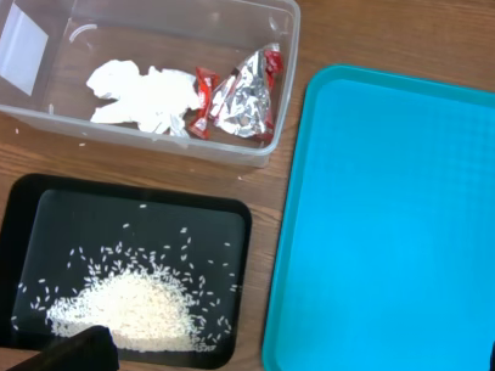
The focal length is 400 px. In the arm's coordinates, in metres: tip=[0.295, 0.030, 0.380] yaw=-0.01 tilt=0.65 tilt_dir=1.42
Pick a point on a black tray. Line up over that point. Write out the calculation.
Black tray: at (207, 232)
Spot straight below the gripper: (268, 294)
Error right in the picture ≈ -0.076 m
Error up in the picture ≈ 0.073 m
Picture right, in the arm's axes = (cos(yaw), sin(yaw)) = (cos(-0.01), sin(-0.01)) = (1.000, -0.010)
Picture up, in the arm's axes = (-sin(yaw), cos(yaw)) = (0.010, 1.000)
Move = error right · picture right + error up · picture up = -0.076 · (1.000, -0.010) + 0.073 · (0.010, 1.000) = (-0.075, 0.074) m
New position = tip + move = (0.295, 0.030) + (-0.075, 0.074) = (0.220, 0.104) m
Length of the move = √((-0.075)² + 0.074²) = 0.105 m
Lined up to begin with (within 0.02 m)? 0.105 ≥ 0.02, so no
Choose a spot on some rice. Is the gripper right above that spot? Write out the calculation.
Rice: at (134, 309)
Spot straight below the gripper: (268, 294)
Error right in the picture ≈ -0.155 m
Error up in the picture ≈ -0.019 m
Picture right, in the arm's axes = (cos(yaw), sin(yaw)) = (cos(-0.01), sin(-0.01)) = (1.000, -0.010)
Picture up, in the arm's axes = (-sin(yaw), cos(yaw)) = (0.010, 1.000)
Move = error right · picture right + error up · picture up = -0.155 · (1.000, -0.010) + (-0.019) · (0.010, 1.000) = (-0.155, -0.017) m
New position = tip + move = (0.295, 0.030) + (-0.155, -0.017) = (0.140, 0.013) m
Length of the move = √((-0.155)² + (-0.017)²) = 0.156 m
Lined up (within 0.02 m)? 0.156 ≥ 0.02, so no
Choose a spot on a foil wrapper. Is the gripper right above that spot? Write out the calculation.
Foil wrapper: at (240, 100)
Spot straight below the gripper: (268, 294)
Error right in the picture ≈ -0.041 m
Error up in the picture ≈ 0.235 m
Picture right, in the arm's axes = (cos(yaw), sin(yaw)) = (cos(-0.01), sin(-0.01)) = (1.000, -0.010)
Picture up, in the arm's axes = (-sin(yaw), cos(yaw)) = (0.010, 1.000)
Move = error right · picture right + error up · picture up = -0.041 · (1.000, -0.010) + 0.235 · (0.010, 1.000) = (-0.039, 0.235) m
New position = tip + move = (0.295, 0.030) + (-0.039, 0.235) = (0.256, 0.265) m
Length of the move = √((-0.039)² + 0.235²) = 0.238 m
Lined up (within 0.02 m)? 0.238 ≥ 0.02, so no
